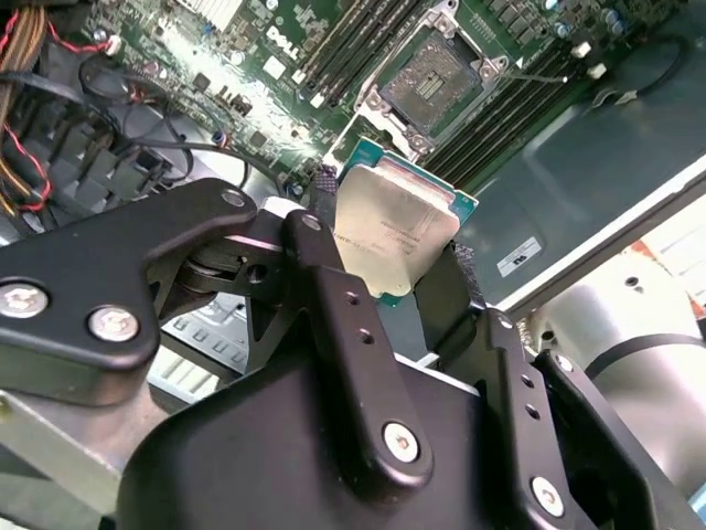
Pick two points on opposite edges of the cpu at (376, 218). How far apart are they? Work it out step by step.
True size ≈ 4.2 cm
Endpoints: (335, 193), (438, 256)
Apparent size = √((438 - 335)² + (256 - 193)²) = 121 px
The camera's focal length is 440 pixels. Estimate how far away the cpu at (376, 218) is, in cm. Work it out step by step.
Distance = focal length × true size / apparent size = 440 × 4.2 / 121 = 15.3 cm
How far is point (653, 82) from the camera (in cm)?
27.6
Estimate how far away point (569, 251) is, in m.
0.238
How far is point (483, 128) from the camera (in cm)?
34.3
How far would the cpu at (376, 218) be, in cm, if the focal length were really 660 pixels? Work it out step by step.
Distance = focal length × true size / apparent size = 660 × 4.2 / 121 = 22.9 cm
